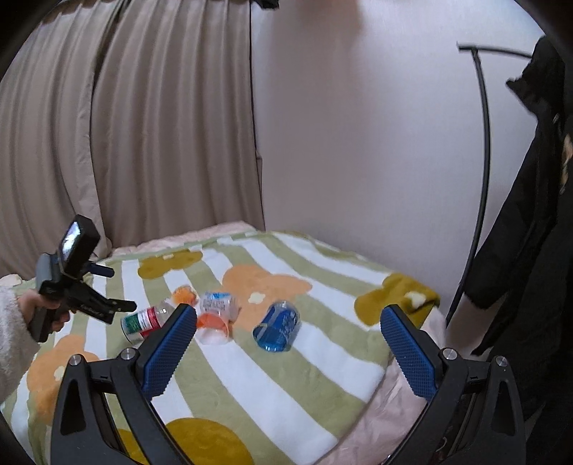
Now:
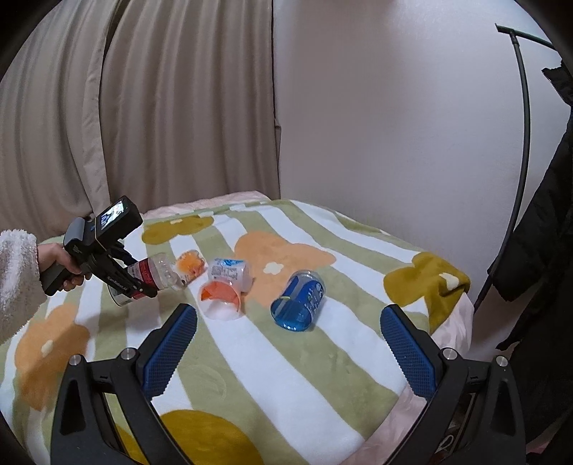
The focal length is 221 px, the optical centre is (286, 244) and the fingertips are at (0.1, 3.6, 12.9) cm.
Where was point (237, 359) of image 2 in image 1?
[228, 376]
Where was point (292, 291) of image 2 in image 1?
[269, 319]
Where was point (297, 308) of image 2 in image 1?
[276, 332]
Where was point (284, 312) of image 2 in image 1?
[265, 337]
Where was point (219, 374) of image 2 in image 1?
[214, 389]
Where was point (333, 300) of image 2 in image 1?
[307, 324]
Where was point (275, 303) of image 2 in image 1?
[256, 330]
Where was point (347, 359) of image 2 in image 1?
[318, 373]
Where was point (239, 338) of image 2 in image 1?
[229, 359]
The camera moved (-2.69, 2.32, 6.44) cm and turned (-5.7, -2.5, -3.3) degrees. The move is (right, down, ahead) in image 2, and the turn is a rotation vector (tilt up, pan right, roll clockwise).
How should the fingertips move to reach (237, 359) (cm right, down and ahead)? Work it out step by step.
Match in image 1: (228, 376)
Lens distortion: too large to triangulate
Depth by eye ≈ 26.8 cm
Right of the camera ≈ -6.7 cm
Down from the camera ≈ 15.8 cm
Offset = (right, down, depth) − fingertips = (-6.7, 15.8, 26.8) − (0.1, 3.6, 12.9) = (-6.8, 12.2, 13.9) cm
Is that point where the fingertips would close? no
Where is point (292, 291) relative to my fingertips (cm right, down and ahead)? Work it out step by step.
Match in image 1: (269, 319)
Lens distortion: small
With the camera's turn undone = (269, 319) rotated by (5.7, 2.5, 3.3) degrees = (275, 294)
Disparity in x = 275 − 292 = -17 px
Pixels from centre = 275 − 286 = -11 px
Depth = (focal length × move right − pixels from centre × move ahead) ÷ disparity = (221 × (-2.69) − (-11) × 6.44) ÷ (-17) = (-594.49 − (-70.84)) ÷ (-17) = -523.65 ÷ (-17) = 30.8 cm
Right of the camera ≈ 0.8 cm
Down from the camera ≈ 6.7 cm
Offset = (right, down, depth) − fingertips = (0.8, 6.7, 30.8) − (0.1, 3.6, 12.9) = (0.7, 3.1, 17.9) cm
Is that point where the fingertips would close? no
